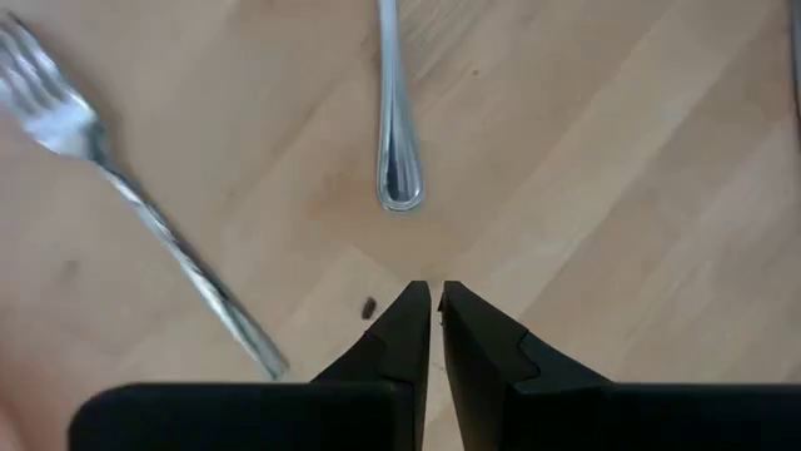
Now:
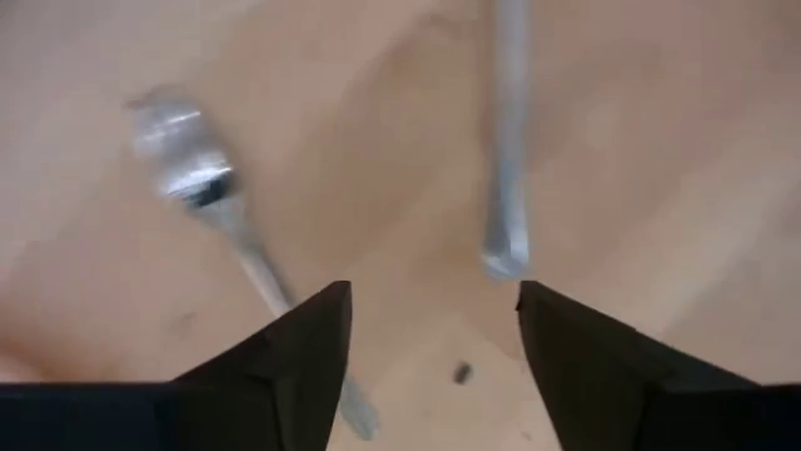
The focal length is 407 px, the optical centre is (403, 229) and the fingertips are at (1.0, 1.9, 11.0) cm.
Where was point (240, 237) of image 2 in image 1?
[114, 175]
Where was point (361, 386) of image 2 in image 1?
[260, 327]
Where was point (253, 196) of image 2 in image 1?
[120, 133]
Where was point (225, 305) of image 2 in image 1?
[111, 246]
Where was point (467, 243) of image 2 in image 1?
[358, 175]
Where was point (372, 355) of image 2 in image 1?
[267, 297]
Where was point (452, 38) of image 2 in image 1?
out of view
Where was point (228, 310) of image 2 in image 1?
[115, 251]
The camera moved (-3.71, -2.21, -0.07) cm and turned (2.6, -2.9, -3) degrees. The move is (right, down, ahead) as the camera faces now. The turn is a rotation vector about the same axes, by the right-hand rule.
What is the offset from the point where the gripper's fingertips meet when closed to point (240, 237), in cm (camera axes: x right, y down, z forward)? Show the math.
Match in image 1: (114, 175)
Lens distortion: small
With the camera's turn undone = (114, 175) rotated by (-2.6, 2.9, 3) degrees = (148, 181)
Parallax in x = 148 - 240 = -92 px
Pixels from centre = 148 - 403 = -255 px
Depth = (focal length × move right - pixels from centre × move ahead) / parallax = (407 × (-3.71) - (-255) × (-0.07)) / (-92) = (-1509.97 - 17.85) / (-92) = -1527.82 / (-92) = 16.6 cm
Right of the camera = (x - centre x) × depth / focal length = (240 - 403) × 16.6 / 407 = -6.6 cm
Down from the camera = (y - centre y) × depth / focal length = (237 - 229) × 16.6 / 407 = 0.3 cm
From the fingertips = (right, down, depth) - fingertips = (-6.6, 0.3, 16.6) - (1.0, 1.9, 11.0) = (-7.6, -1.6, 5.6) cm
Between the fingers? no
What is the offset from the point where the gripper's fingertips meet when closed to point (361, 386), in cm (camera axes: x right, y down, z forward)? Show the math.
Match in image 1: (260, 327)
Lens distortion: small
With the camera's turn undone = (260, 327) rotated by (-2.6, 2.9, 3) degrees = (276, 338)
Parallax in x = 276 - 361 = -85 px
Pixels from centre = 276 - 403 = -127 px
Depth = (focal length × move right - pixels from centre × move ahead) / parallax = (407 × (-3.71) - (-127) × (-0.07)) / (-85) = (-1509.97 - 8.89) / (-85) = -1518.86 / (-85) = 17.9 cm
Right of the camera = (x - centre x) × depth / focal length = (361 - 403) × 17.9 / 407 = -1.8 cm
Down from the camera = (y - centre y) × depth / focal length = (386 - 229) × 17.9 / 407 = 6.9 cm
From the fingertips = (right, down, depth) - fingertips = (-1.8, 6.9, 17.9) - (1.0, 1.9, 11.0) = (-2.8, 5.0, 6.9) cm
Between the fingers? no
